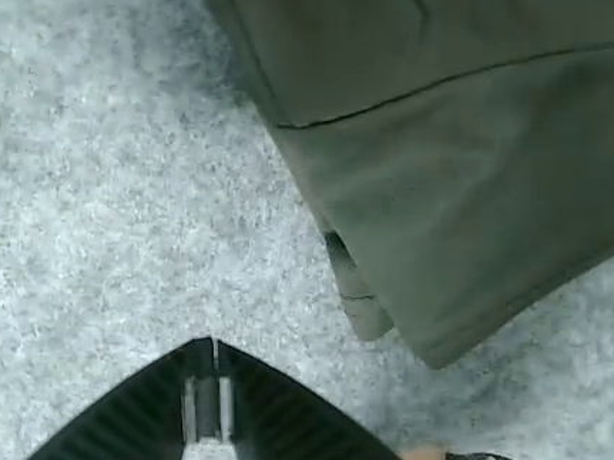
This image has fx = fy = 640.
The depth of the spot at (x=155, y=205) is 16 centimetres.
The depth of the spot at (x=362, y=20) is 15 centimetres.
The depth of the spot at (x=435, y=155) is 17 centimetres.
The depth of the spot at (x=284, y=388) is 11 centimetres.
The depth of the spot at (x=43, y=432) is 19 centimetres.
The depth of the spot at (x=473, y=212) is 18 centimetres.
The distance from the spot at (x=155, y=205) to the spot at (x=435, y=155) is 7 centimetres.
